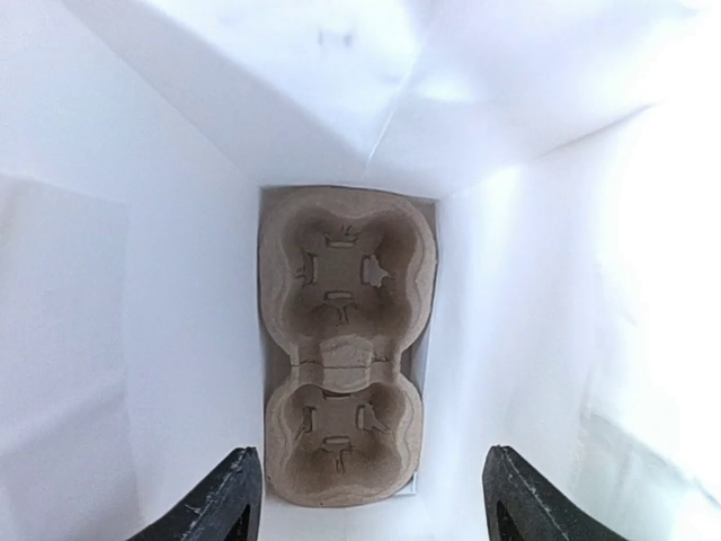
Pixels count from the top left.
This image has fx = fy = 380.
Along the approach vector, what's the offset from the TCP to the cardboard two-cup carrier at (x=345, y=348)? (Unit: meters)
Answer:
In the pointing direction, the distance still to close between the jaws and the cardboard two-cup carrier at (x=345, y=348) is 0.131 metres.
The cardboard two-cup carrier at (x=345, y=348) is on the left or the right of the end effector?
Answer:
The lateral correction needed for the cardboard two-cup carrier at (x=345, y=348) is to the left.
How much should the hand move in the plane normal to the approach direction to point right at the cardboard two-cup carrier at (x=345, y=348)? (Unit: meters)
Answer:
To line the gripper up with the cardboard two-cup carrier at (x=345, y=348) in its own frame, it should move 0.015 metres to the left and 0.052 metres down.
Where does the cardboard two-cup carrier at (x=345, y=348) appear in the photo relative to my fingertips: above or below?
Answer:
In the photo, the cardboard two-cup carrier at (x=345, y=348) is above the fingertips.
